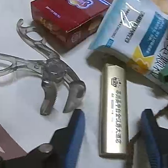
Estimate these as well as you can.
Can you tell how far the red box at <74, 12> is from the camera? (Unit: cm)
Answer: 14.4
How far off is the blue-white packet at <133, 29> from whoever took this picture? (Unit: cm)
Answer: 13.1
Which one is closer up, pixel <152, 59> or pixel <121, 138>?
Answer: pixel <121, 138>
hey which is further back, the gold lighter at <113, 111> or pixel <83, 68>
Answer: pixel <83, 68>
Work out how far pixel <41, 159> is from the camera's viewpoint. (Unit: cm)
Answer: 7.7
Give the depth of pixel <13, 124> relative to the camera. (Unit: cm)
Answer: 11.3
What's the z-distance of pixel <9, 74> from the camera? (Unit: cm)
Answer: 13.1
